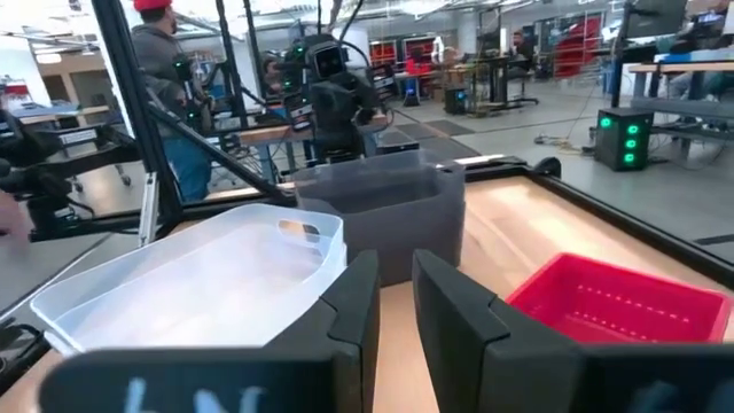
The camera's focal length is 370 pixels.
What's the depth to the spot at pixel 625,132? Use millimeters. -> 3021 millimeters from the camera.
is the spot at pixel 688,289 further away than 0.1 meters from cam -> yes
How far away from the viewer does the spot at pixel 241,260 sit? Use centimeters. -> It's 38.1 centimeters away.
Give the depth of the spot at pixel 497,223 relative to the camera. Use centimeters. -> Somewhere near 57.8 centimeters.
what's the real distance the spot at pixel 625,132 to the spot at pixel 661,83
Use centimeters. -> It's about 70.0 centimeters.
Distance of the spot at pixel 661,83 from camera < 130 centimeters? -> no
